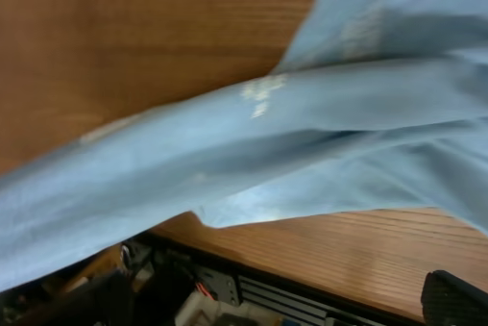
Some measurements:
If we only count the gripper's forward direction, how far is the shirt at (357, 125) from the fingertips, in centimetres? The shirt at (357, 125) is 17.0 centimetres ahead.
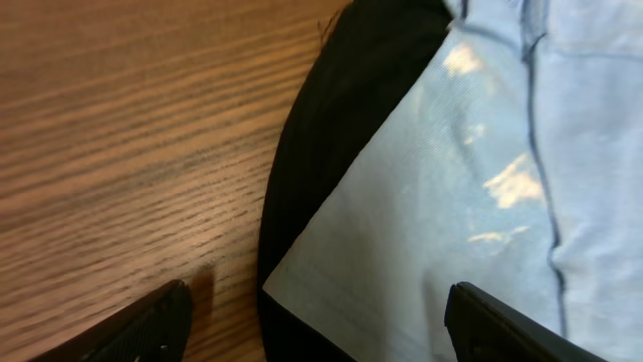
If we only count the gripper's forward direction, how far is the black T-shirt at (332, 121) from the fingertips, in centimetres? The black T-shirt at (332, 121) is 5.5 centimetres ahead.
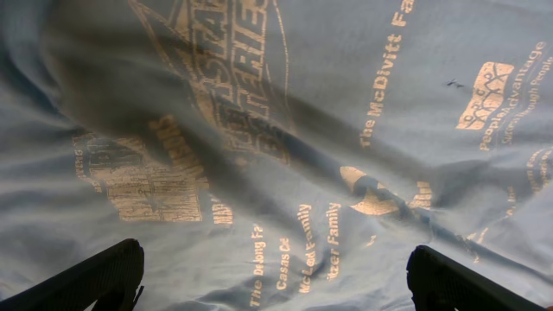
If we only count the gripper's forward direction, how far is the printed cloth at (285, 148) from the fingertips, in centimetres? The printed cloth at (285, 148) is 7.0 centimetres ahead.
